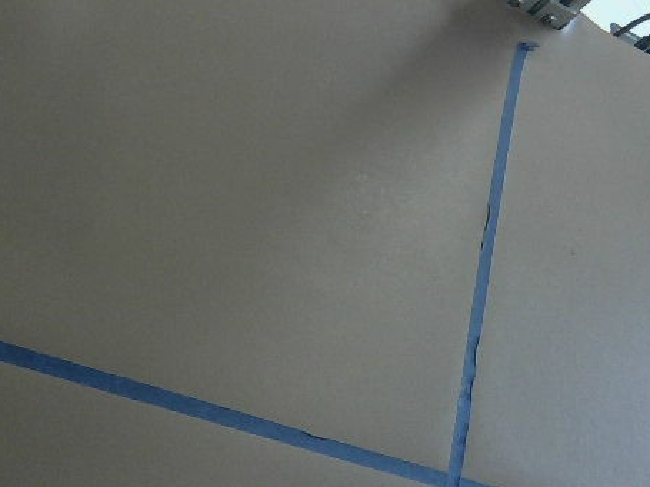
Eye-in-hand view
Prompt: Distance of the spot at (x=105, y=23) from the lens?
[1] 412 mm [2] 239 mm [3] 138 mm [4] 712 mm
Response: 1

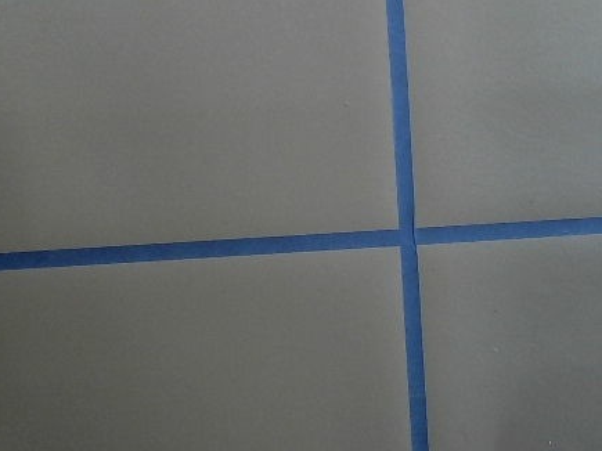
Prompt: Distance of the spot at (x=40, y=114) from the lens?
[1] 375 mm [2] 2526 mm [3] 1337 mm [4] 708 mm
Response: 1

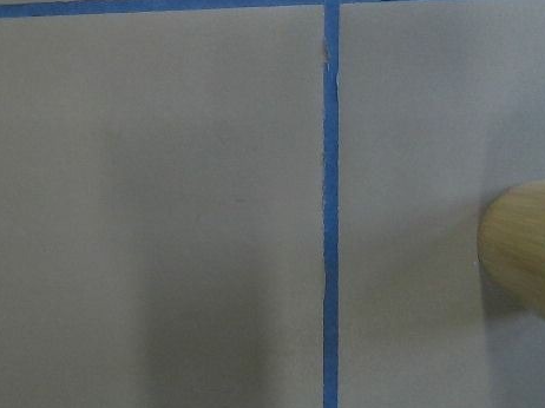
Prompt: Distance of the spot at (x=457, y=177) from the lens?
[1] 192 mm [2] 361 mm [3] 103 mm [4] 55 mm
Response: 2

